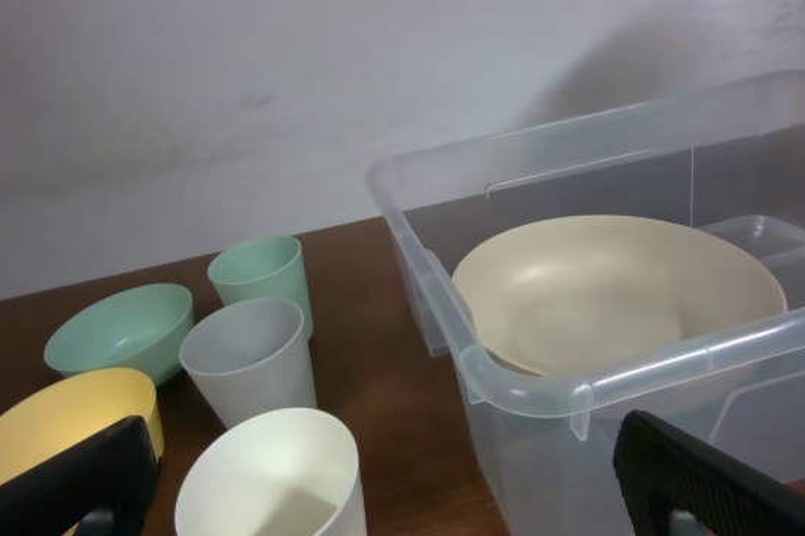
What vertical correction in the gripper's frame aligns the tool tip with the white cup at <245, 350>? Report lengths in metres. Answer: down 0.124
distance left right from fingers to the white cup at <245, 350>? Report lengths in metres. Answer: left 0.100
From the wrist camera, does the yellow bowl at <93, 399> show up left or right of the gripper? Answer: left
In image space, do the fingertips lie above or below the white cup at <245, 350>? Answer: Below.
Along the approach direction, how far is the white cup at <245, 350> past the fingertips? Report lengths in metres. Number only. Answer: 0.203
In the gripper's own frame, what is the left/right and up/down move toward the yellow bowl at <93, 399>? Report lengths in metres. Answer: left 0.211 / down 0.161
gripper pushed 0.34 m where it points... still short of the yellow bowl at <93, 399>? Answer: No.
